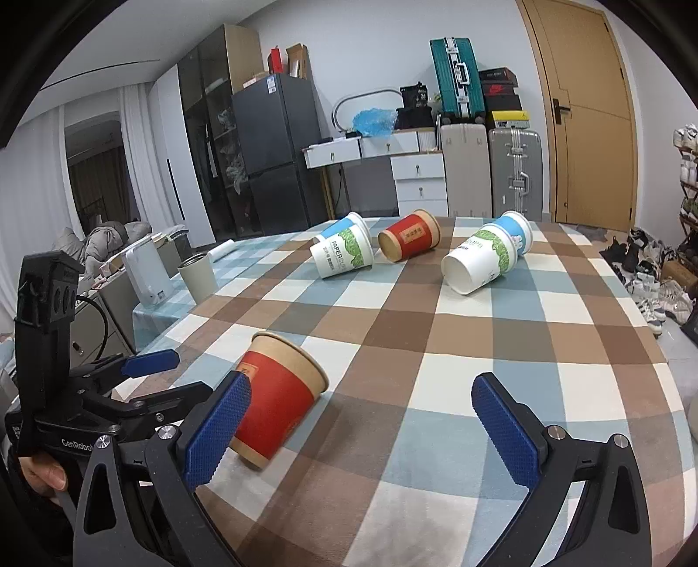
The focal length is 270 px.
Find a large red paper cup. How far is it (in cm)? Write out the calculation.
Position in the image: (413, 235)
Opposite edges: (382, 250), (437, 222)
Apparent size = sqrt((437 - 382)^2 + (250 - 222)^2) = 62 px
Real size: about 10.2 cm
Distance from the camera = focal length * real size / apparent size = 270 * 10.2 / 62 = 44.4 cm
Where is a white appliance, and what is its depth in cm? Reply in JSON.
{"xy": [144, 266], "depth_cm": 66.1}
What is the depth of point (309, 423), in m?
0.198
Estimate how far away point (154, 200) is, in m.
2.358
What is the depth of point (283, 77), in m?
1.470
